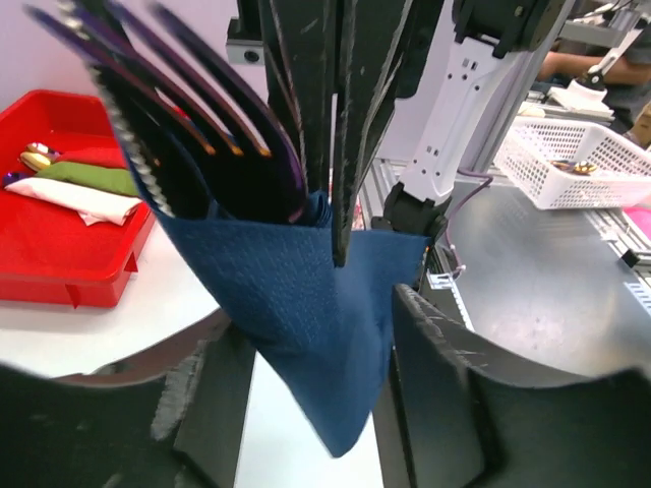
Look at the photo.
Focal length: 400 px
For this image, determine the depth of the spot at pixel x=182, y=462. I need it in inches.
The spot at pixel x=182, y=462 appears at a camera distance of 2.9 inches.
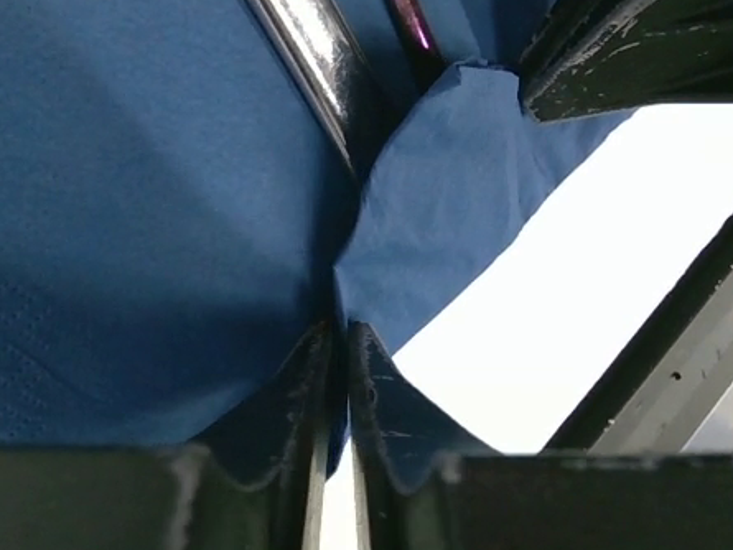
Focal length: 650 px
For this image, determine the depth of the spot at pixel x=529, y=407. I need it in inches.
The spot at pixel x=529, y=407 appears at a camera distance of 9.7 inches.
